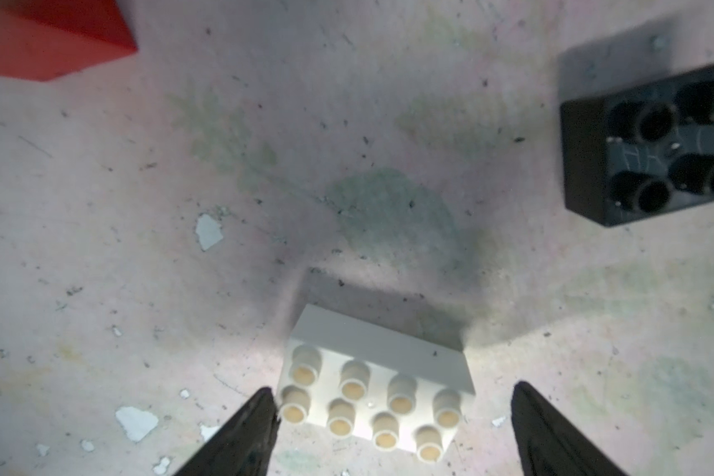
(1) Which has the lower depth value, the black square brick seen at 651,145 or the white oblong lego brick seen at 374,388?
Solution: black square brick
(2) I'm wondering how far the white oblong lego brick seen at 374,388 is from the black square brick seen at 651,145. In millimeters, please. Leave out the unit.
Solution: 98
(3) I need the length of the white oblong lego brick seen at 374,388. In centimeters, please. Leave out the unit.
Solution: 6
